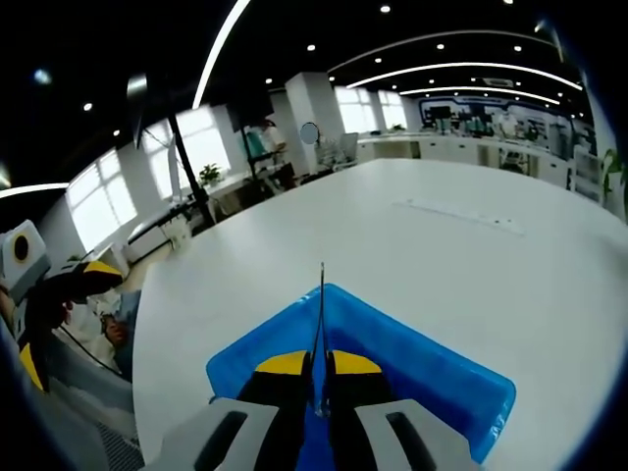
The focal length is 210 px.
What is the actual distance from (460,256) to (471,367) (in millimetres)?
194

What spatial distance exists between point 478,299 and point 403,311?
0.285ft

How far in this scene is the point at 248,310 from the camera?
0.242 meters

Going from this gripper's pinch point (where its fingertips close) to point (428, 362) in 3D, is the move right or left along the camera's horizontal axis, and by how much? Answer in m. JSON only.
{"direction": "right", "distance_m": 0.065}

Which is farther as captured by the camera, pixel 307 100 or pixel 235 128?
pixel 307 100

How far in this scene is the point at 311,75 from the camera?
2.912m

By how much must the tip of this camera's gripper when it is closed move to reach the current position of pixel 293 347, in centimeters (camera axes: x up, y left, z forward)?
(-1.8, 2.3, 3.4)

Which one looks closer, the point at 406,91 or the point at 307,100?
the point at 307,100

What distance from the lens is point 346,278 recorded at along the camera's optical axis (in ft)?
0.835

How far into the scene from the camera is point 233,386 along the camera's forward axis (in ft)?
0.381

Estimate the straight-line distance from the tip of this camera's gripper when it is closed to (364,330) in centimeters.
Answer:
3.8

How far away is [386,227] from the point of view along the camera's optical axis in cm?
34.3

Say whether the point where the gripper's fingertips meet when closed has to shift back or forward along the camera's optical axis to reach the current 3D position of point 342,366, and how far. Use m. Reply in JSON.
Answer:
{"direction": "back", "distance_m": 0.042}

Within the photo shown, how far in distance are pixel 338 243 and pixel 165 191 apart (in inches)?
162.79

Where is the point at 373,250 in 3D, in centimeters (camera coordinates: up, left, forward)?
(0.2, -8.2, 29.2)

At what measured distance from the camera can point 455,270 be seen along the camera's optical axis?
0.211 m

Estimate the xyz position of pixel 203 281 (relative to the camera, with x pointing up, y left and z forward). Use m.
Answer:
(-0.053, 0.202, 0.331)

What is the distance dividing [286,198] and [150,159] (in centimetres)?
395.0

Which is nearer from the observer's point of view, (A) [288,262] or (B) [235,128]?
(A) [288,262]

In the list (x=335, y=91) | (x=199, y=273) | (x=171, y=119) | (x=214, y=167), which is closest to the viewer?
(x=199, y=273)

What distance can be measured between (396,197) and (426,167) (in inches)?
15.30

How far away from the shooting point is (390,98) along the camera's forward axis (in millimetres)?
4773

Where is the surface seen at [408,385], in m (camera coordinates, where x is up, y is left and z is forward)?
(-0.098, -0.067, 0.118)

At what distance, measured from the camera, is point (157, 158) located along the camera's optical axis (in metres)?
2.757

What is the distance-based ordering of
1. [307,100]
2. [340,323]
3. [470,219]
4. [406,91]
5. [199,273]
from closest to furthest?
1. [340,323]
2. [470,219]
3. [199,273]
4. [307,100]
5. [406,91]

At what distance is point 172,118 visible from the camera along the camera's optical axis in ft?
1.781

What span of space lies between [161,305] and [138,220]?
409.3 cm
